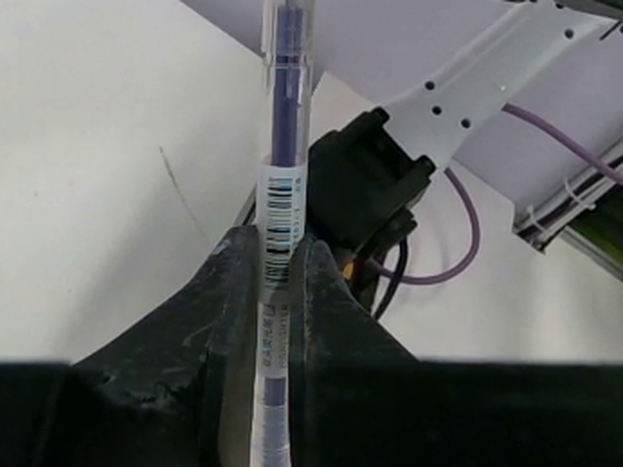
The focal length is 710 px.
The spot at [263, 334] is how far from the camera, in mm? 125 millimetres
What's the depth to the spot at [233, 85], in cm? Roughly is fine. 69 centimetres
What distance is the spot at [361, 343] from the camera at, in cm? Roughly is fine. 9 centimetres
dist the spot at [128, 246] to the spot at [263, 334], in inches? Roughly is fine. 16 inches
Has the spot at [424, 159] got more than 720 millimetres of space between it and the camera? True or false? false
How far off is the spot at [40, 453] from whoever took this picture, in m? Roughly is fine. 0.04 metres
